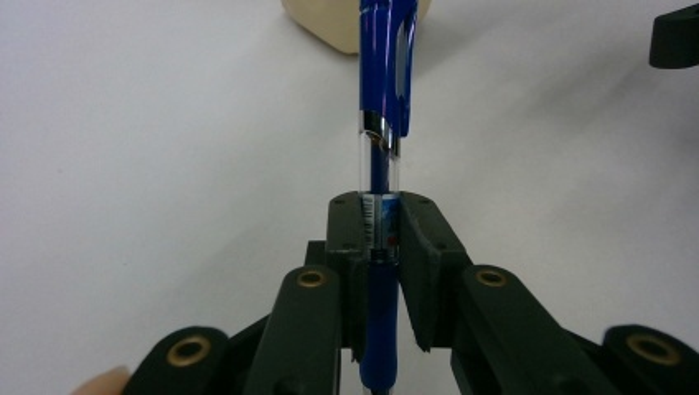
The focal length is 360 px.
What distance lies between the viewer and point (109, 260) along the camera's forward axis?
16.6 cm

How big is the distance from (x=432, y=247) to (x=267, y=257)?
0.374ft

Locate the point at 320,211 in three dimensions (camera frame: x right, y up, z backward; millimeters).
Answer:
(-15, -7, -183)

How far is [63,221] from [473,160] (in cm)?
21.6

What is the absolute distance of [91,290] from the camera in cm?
15.9

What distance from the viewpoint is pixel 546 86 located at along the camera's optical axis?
0.234 meters

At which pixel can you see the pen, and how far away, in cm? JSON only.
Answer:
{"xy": [379, 124], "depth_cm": 8.6}

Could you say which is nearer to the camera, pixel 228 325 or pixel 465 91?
pixel 228 325

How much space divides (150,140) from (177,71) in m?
0.055

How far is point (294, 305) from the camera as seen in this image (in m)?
0.061

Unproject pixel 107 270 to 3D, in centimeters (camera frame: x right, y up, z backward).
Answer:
(-11.1, -3.4, -16.4)

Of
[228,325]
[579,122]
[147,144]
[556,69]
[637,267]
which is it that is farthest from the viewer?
[556,69]

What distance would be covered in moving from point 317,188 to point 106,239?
0.344 feet

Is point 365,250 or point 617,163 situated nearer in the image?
point 365,250

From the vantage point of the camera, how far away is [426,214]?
84 millimetres

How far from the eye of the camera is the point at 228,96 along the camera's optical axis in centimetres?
21.8

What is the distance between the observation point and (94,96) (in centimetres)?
21.3

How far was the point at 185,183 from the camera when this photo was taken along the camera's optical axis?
0.187m
